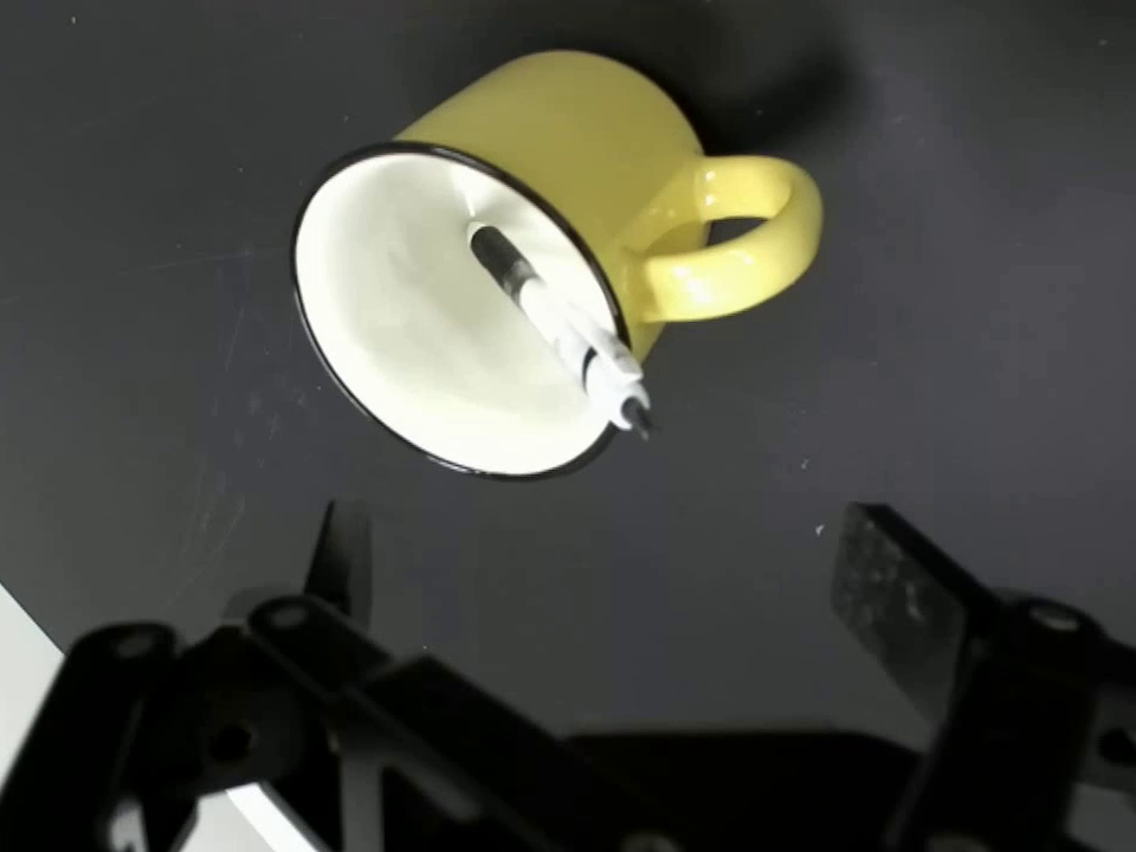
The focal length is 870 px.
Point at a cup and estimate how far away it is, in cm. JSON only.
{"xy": [554, 155], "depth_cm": 19.1}
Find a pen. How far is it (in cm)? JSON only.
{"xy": [596, 359], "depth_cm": 18.5}
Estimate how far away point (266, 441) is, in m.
0.455
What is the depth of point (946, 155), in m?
0.217
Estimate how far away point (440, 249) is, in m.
0.266
